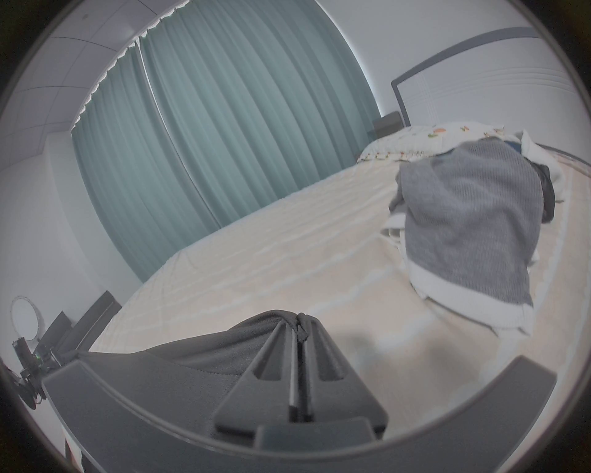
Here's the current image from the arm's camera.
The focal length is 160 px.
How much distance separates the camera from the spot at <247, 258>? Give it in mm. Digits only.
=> 406
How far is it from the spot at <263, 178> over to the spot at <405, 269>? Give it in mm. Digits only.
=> 1225
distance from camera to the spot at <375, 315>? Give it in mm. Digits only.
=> 143
